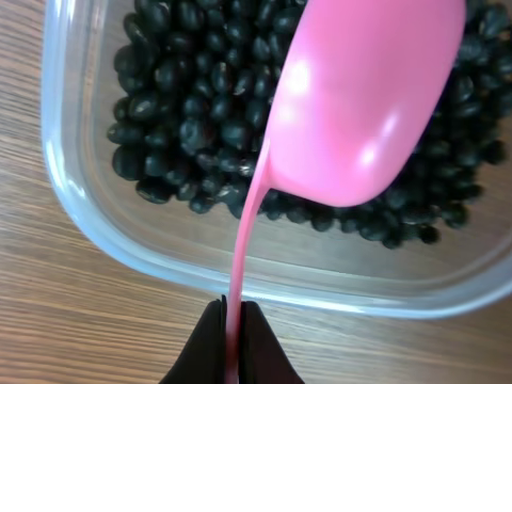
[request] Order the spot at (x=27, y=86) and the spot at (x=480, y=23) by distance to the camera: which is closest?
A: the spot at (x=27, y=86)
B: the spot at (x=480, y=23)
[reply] B
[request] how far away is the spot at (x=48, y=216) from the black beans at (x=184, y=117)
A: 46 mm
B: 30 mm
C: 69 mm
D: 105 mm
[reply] D
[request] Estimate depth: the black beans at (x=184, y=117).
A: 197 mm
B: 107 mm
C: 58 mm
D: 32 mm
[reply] B
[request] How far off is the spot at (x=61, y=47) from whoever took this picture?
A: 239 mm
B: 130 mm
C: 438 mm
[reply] B
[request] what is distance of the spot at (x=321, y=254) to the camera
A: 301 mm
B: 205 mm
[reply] B
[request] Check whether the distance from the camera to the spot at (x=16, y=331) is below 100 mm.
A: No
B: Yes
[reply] A
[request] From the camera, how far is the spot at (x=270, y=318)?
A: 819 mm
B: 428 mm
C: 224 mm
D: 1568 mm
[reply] C
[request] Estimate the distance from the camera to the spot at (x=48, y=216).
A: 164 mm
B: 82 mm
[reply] A
